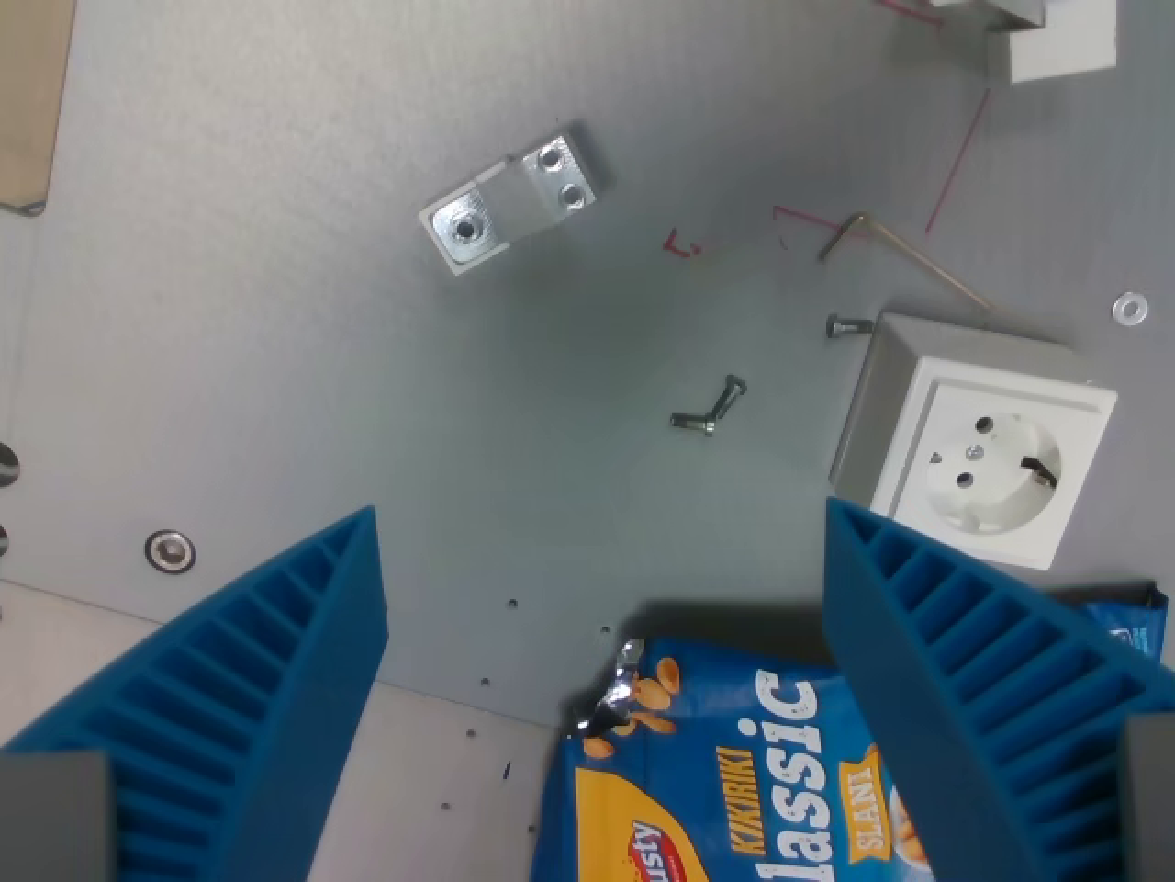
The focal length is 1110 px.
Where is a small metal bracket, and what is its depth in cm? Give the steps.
Location: (514, 201)
Endpoints: (433, 242), (581, 164)
Span in pixels = √((581 - 433)² + (242 - 164)²) = 167 px
Physical span ≈ 5.3 cm
Depth = focal length · physical span / span in pixels = 1110 · 5.3 / 167 = 35.2 cm
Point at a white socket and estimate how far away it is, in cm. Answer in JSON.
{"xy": [983, 451], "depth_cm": 35.1}
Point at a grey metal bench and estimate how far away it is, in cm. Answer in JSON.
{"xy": [274, 274], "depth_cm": 36.1}
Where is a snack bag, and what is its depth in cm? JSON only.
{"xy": [735, 774], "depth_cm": 40.2}
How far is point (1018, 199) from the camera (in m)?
0.354
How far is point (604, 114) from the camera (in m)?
0.341
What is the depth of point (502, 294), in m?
0.364
